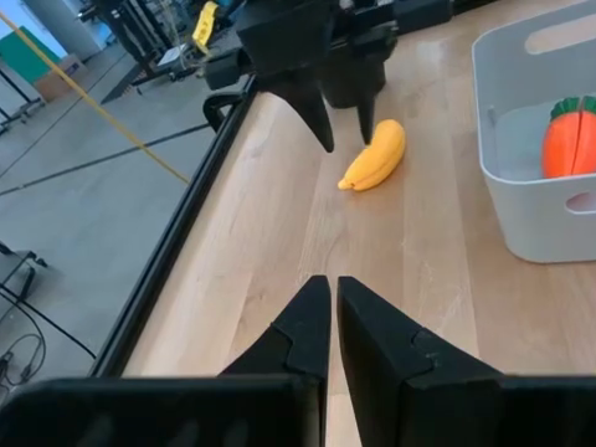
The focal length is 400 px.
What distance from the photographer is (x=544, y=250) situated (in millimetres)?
248

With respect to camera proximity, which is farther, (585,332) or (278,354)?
(585,332)

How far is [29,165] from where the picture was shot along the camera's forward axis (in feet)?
14.210

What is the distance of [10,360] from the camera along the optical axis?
1.997 m

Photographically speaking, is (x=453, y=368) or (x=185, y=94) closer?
(x=453, y=368)

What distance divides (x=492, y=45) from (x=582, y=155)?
0.125 meters

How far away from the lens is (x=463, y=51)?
0.484 meters

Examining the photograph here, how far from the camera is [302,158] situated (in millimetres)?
479

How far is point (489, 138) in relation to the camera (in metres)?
0.333

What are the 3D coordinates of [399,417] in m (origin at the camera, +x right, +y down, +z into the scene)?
(0.016, 0.030, 0.062)

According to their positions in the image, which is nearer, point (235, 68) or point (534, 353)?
point (534, 353)

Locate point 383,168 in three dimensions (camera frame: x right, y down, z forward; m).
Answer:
(0.080, -0.052, 0.379)

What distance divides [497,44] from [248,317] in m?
0.310

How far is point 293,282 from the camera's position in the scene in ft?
1.149

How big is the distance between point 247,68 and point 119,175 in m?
3.035

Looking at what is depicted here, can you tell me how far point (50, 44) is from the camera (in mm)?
5145

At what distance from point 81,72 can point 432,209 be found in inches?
250.82

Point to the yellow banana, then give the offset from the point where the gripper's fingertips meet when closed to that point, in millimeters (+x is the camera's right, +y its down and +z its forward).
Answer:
[376, 154], offset (64, -85, 272)
